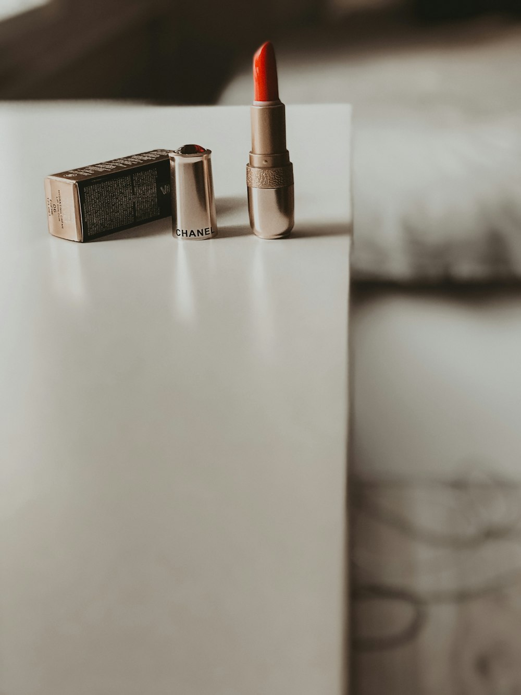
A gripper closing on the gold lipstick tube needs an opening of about 2 cm.
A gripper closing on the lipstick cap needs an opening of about 2 cm.
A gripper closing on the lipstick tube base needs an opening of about 2 cm.
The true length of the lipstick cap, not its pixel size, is 4 cm.
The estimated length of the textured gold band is 2 cm.
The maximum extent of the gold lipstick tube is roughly 6 cm.
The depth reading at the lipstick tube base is 53 cm.
